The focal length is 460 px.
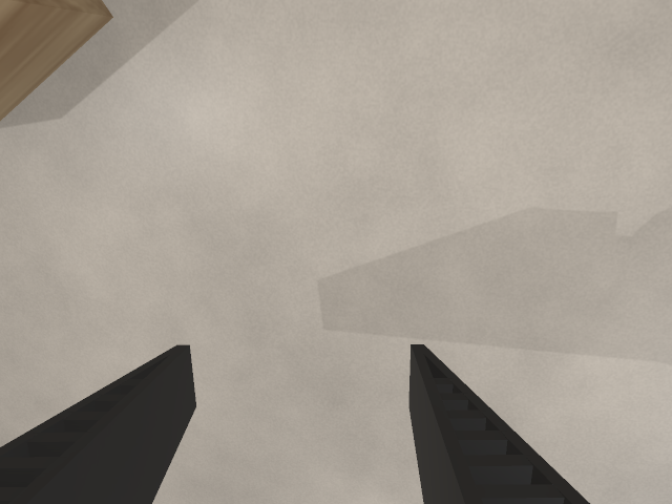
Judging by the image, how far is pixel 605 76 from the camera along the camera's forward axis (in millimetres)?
96

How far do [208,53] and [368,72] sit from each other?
40 mm

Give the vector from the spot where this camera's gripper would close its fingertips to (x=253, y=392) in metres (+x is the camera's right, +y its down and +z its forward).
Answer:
(-0.019, 0.017, 0.046)

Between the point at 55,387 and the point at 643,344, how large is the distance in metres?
0.190

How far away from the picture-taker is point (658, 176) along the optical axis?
0.101 metres

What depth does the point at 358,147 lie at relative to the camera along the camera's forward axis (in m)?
0.114

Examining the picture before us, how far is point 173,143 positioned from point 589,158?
10.4 centimetres

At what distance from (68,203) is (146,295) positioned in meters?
0.035

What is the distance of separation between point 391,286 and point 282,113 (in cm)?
5.3

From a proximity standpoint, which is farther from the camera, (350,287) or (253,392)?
(253,392)

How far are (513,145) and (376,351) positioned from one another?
0.068 m

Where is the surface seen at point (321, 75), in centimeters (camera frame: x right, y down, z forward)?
(-0.3, -4.2, 11.0)

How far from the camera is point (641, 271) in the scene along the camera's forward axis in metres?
0.109

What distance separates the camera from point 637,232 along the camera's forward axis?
0.106 metres

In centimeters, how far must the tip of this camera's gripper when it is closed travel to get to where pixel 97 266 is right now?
8.1

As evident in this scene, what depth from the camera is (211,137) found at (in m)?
0.121

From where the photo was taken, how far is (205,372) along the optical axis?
0.151m

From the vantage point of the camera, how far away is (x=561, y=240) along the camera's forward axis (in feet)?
0.364

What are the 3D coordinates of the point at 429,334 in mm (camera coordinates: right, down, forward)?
(27, 23, 129)

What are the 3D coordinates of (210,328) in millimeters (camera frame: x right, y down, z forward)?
(-39, 24, 144)

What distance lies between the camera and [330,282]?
0.129m
